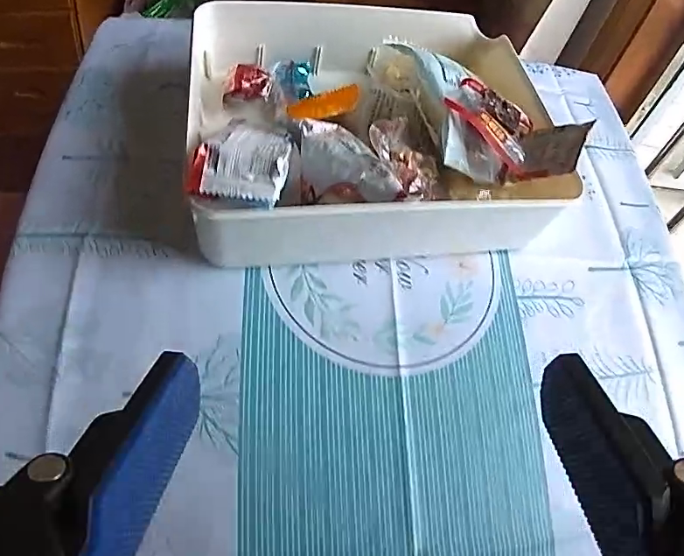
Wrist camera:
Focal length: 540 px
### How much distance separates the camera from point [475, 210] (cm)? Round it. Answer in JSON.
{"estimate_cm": 39}

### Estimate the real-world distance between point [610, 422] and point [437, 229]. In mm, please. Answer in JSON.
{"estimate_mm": 330}

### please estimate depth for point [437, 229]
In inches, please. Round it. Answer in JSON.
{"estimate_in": 16}

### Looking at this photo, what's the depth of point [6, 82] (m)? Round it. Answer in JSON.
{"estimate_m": 1.07}

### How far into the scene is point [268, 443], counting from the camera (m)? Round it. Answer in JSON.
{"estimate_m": 0.37}

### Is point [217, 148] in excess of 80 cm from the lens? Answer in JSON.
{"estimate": false}

